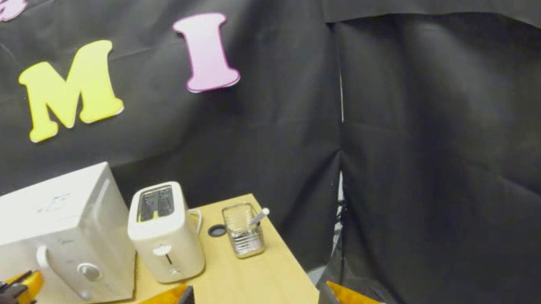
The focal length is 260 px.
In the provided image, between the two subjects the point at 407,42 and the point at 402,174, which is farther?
the point at 402,174

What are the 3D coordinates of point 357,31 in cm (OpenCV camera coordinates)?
(29.3, -46.6, 73.1)

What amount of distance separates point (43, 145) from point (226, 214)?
70.0 centimetres

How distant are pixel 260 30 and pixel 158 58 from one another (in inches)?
13.92

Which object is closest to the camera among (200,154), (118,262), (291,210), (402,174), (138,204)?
(118,262)

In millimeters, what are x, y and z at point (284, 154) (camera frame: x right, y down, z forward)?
(52, 11, 950)

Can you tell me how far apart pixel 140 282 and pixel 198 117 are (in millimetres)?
583

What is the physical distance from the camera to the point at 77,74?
0.624 meters

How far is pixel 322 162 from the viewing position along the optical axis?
1.008 meters

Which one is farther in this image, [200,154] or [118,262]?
[200,154]

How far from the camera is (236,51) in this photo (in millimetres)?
783

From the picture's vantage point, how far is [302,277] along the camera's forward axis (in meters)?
0.458

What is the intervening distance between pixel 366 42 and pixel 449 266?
0.824m

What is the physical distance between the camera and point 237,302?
40.8 centimetres

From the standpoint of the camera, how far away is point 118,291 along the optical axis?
38.0cm

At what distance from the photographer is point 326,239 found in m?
1.182

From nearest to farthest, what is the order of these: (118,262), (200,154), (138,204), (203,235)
(118,262)
(138,204)
(203,235)
(200,154)

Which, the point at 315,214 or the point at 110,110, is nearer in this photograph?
the point at 110,110

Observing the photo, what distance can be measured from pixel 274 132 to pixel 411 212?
0.565 meters

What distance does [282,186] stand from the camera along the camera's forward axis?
98.0 centimetres

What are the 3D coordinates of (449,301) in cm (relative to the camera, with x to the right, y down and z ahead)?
(61.6, 50.9, 54.3)

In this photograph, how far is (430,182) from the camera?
63.4cm

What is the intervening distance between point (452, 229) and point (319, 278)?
0.894 meters
